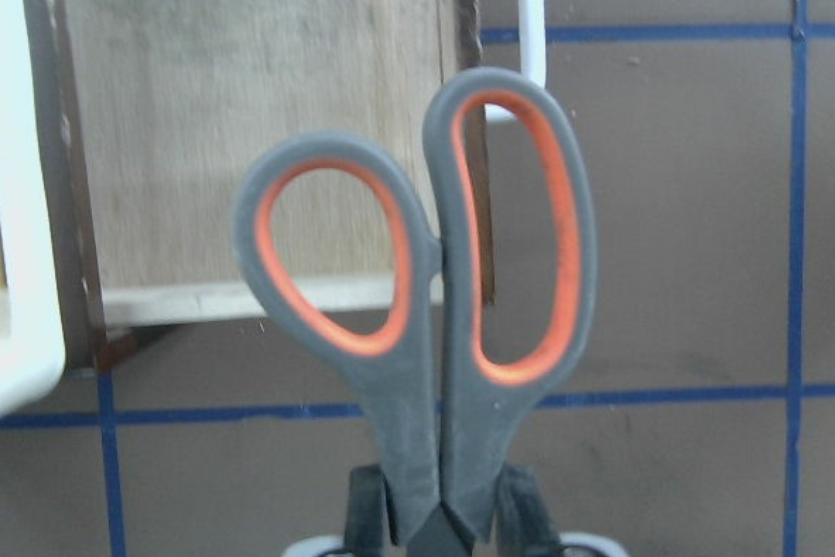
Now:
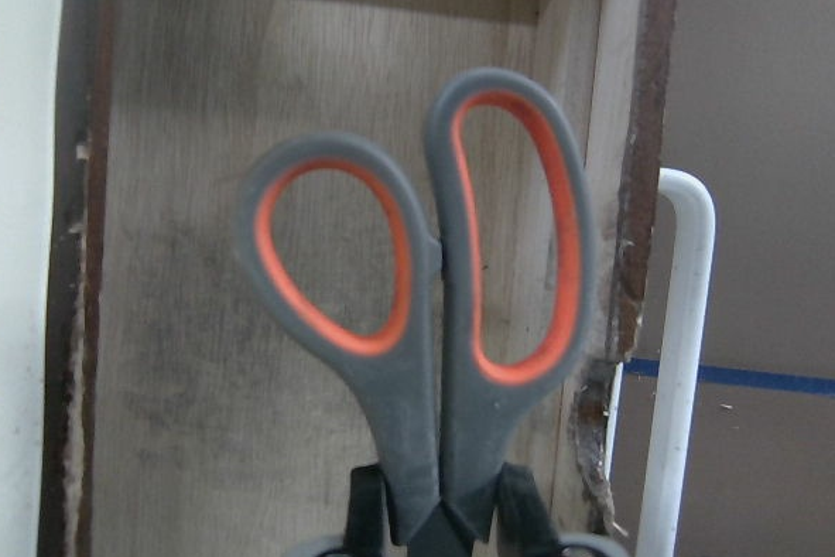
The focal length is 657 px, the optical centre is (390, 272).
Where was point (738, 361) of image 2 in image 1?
[638, 23]
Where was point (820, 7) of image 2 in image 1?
out of view
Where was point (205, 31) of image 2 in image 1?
out of view
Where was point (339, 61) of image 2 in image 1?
out of view
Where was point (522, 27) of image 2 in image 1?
out of view
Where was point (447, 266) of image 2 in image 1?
moved
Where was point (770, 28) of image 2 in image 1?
out of view
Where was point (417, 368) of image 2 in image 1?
moved
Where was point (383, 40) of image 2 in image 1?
out of view
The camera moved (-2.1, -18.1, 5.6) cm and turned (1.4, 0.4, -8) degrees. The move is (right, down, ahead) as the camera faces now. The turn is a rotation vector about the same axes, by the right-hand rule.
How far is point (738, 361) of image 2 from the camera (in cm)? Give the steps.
Same point in image 1: (638, 23)
Lens distortion: small
Corrected for the turn = (638, 23) rotated by (-1.4, -0.4, 8) degrees = (662, 78)
Shift in y = 78 - 361 = -283 px
Pixels from centre = 78 - 272 = -194 px
Depth = (focal length * move down - pixels from centre * move ahead) / shift = (657 * (-18.1) - (-194) * 5.6) / (-283) = (-11891.7 - (-1086.4)) / (-283) = -10805.3 / (-283) = 38.2 cm
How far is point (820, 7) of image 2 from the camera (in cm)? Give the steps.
Same point in image 1: out of view, so can't triangulate
Depth ≈ 36.5 cm
